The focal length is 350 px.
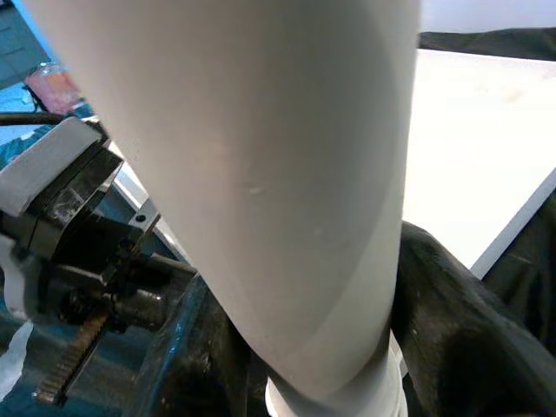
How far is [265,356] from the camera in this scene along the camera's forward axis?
6.4 cm

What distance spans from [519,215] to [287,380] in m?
0.304

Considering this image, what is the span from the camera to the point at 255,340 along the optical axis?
6.2 centimetres

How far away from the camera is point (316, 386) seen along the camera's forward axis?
0.068 metres

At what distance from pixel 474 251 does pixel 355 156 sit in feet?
0.900

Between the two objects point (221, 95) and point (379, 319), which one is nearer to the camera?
point (221, 95)

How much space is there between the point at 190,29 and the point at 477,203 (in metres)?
0.331

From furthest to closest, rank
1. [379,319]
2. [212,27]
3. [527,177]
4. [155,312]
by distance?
[527,177] > [155,312] > [379,319] > [212,27]

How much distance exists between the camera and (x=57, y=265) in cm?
13.5

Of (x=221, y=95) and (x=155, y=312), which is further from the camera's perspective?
(x=155, y=312)

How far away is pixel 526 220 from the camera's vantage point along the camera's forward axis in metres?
0.291

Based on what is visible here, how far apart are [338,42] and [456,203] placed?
31.3 centimetres

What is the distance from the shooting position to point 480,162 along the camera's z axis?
337mm

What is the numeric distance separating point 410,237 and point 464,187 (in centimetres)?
29.2

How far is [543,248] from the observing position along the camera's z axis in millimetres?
274

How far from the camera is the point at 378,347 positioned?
0.069m

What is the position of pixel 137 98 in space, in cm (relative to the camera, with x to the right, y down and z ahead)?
(-1.8, -1.3, 4.4)

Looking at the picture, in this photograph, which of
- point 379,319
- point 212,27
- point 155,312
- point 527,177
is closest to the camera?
point 212,27

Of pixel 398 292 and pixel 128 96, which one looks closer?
pixel 128 96

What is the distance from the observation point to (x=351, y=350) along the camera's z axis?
0.064m

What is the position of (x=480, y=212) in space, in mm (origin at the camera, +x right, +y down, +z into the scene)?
(175, 7, 304)

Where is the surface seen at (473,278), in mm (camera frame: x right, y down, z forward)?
(34, 13, 62)

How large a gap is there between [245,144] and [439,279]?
0.137ft
